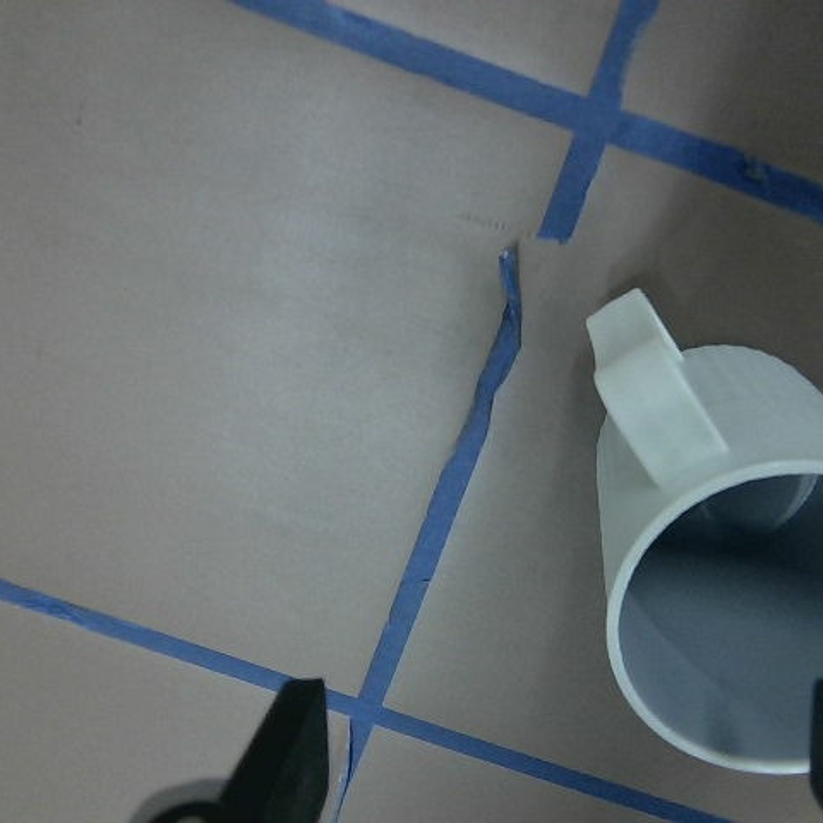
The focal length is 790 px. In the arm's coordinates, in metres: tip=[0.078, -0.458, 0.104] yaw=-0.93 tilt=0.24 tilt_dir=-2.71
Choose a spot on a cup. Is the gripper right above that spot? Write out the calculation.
Cup: at (777, 561)
Where the gripper would land: (557, 461)
Gap right in the image ≈ 0.073 m
Gap up in the image ≈ -0.028 m
Image right, in the arm's axes = (cos(yaw), sin(yaw)) = (cos(-0.93), sin(-0.93)) = (0.598, -0.802)
Image up, in the arm's axes = (-sin(yaw), cos(yaw)) = (0.802, 0.598)
Move = gap right · image right + gap up · image up = 0.073 · (0.598, -0.802) + (-0.028) · (0.802, 0.598) = (0.021, -0.075) m
Goal = tip + move = (0.078, -0.458) + (0.021, -0.075) = (0.099, -0.533) m
Distance to move = √(0.021² + (-0.075)²) = 0.078 m
Lined up (within 0.02 m)? 0.078 ≥ 0.02, so no
